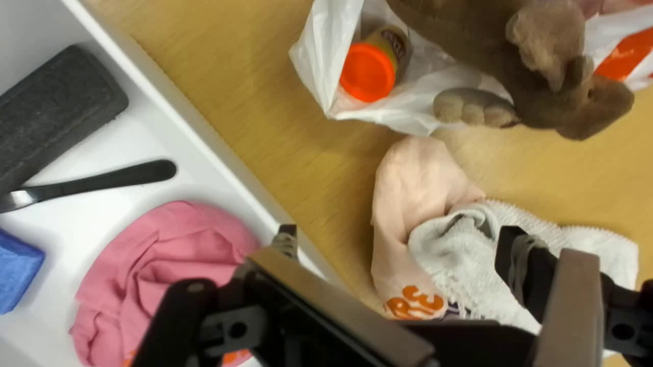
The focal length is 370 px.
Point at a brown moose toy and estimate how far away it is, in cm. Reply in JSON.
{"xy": [490, 46], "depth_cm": 23.5}
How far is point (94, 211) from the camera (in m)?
0.33
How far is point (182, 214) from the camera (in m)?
0.33
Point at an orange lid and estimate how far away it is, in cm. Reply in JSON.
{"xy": [370, 72], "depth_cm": 30.0}
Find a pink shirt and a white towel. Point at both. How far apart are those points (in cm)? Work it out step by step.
Pink shirt: at (168, 260), depth ≈ 32.9 cm
White towel: at (469, 250), depth ≈ 33.8 cm
Gap in the image plane ≈ 26.8 cm
Depth gap = 33.8 - 32.9 = 0.9 cm
Distance = √(gap in the image plane² + depth gap²) = √(26.8² + 0.9²) = 26.8 cm
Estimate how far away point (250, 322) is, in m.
0.11
